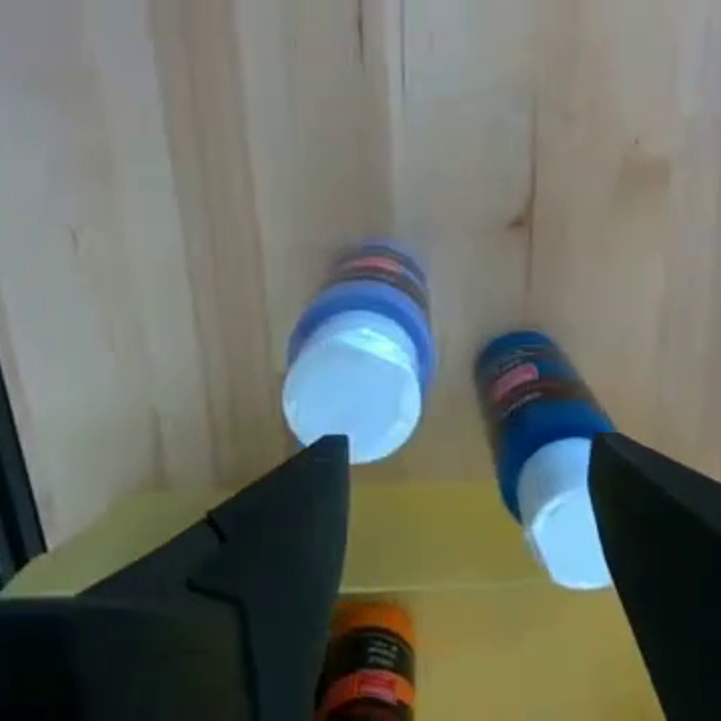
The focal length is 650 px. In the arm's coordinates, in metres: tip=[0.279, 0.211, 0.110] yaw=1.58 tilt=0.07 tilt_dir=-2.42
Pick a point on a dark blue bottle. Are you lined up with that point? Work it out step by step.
Dark blue bottle: pixel (543, 451)
Going straight down, the gripper lands at: (470, 304)
Gap right in the image ≈ 0.016 m
Gap up in the image ≈ -0.016 m
Image right, in the arm's axes = (cos(yaw), sin(yaw)) = (cos(1.58), sin(1.58)) = (-0.009, 1.000)
Image up, in the arm's axes = (-sin(yaw), cos(yaw)) = (-1.000, -0.009)
Move = gap right × image right + gap up × image up = 0.016 × (-0.009, 1.000) + (-0.016) × (-1.000, -0.009) = (0.016, 0.016) m
Target = tip + move = (0.279, 0.211) + (0.016, 0.016) = (0.295, 0.227) m
Length of the move = √(0.016² + 0.016²) = 0.023 m
Lined up (within 0.02 m)? 0.023 ≥ 0.02, so no
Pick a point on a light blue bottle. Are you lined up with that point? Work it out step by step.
Light blue bottle: pixel (357, 361)
Going straight down, the gripper lands at: (470, 304)
Gap right in the image ≈ -0.024 m
Gap up in the image ≈ 0.011 m (measured parallel to the ground, though from here the point appears below the landing spot)
Image right, in the arm's axes = (cos(yaw), sin(yaw)) = (cos(1.58), sin(1.58)) = (-0.009, 1.000)
Image up, in the arm's axes = (-sin(yaw), cos(yaw)) = (-1.000, -0.009)
Move = gap right × image right + gap up × image up = -0.024 × (-0.009, 1.000) + 0.011 × (-1.000, -0.009) = (-0.011, -0.024) m
Target = tip + move = (0.279, 0.211) + (-0.011, -0.024) = (0.268, 0.187) m
Length of the move = √((-0.011)² + (-0.024)²) = 0.026 m
Lined up (within 0.02 m)? 0.026 ≥ 0.02, so no
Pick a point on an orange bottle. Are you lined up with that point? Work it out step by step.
Orange bottle: pixel (367, 661)
Going straight down, the gripper lands at: (470, 304)
Gap right in the image ≈ -0.035 m
Gap up in the image ≈ -0.128 m
Image right, in the arm's axes = (cos(yaw), sin(yaw)) = (cos(1.58), sin(1.58)) = (-0.009, 1.000)
Image up, in the arm's axes = (-sin(yaw), cos(yaw)) = (-1.000, -0.009)
Move = gap right × image right + gap up × image up = -0.035 × (-0.009, 1.000) + (-0.128) × (-1.000, -0.009) = (0.128, -0.034) m
Target = tip + move = (0.279, 0.211) + (0.128, -0.034) = (0.407, 0.177) m
Length of the move = √(0.128² + (-0.034)²) = 0.132 m
Lined up (within 0.02 m)? 0.132 ≥ 0.02, so no
